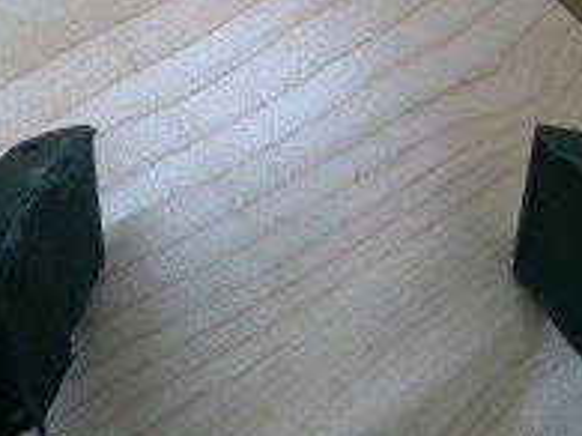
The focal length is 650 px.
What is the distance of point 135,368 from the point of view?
0.315ft

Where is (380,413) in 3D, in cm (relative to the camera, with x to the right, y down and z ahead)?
(1.3, 2.8, 9.5)

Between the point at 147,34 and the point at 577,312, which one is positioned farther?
the point at 147,34

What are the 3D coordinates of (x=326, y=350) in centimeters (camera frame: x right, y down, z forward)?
(0.5, 2.0, 9.8)

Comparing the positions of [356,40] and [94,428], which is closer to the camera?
[94,428]

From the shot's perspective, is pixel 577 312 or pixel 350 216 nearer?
pixel 577 312

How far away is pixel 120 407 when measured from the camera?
9.4 centimetres

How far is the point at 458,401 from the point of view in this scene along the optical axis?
0.10 metres

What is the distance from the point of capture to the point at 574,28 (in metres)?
0.12

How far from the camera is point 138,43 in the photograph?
11.9 centimetres

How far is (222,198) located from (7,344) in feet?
0.16

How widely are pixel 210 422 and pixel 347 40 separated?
0.236ft

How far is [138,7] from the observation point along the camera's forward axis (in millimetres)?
122

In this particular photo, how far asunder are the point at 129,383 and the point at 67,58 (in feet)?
0.20

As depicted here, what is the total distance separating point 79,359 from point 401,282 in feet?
0.17

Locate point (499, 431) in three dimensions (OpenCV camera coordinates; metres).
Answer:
(0.030, 0.030, 0.095)

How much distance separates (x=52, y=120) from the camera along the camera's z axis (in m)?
0.11

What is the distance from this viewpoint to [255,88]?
116mm

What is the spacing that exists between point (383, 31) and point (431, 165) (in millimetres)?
29

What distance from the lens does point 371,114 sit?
0.12 metres
